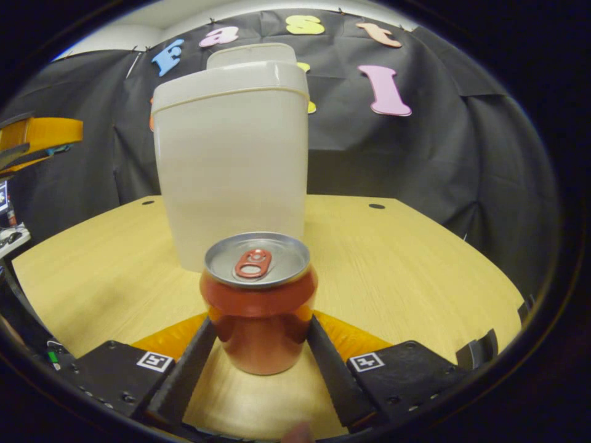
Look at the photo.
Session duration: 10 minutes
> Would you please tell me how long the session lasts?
The session lasts 10 minutes.
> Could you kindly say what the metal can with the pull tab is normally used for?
Holding a drink
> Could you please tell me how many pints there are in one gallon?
There are 8 pints in one gallon.
> Quick check: how far is the pop can near (258, 302) from pixel (346, 101)?
77.4 centimeters
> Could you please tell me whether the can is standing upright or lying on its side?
The can is standing upright.
> Which is nearer to us in this shot, the pop can near (258, 302) or pixel (346, 218)?
the pop can near (258, 302)
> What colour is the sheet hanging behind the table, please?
Black
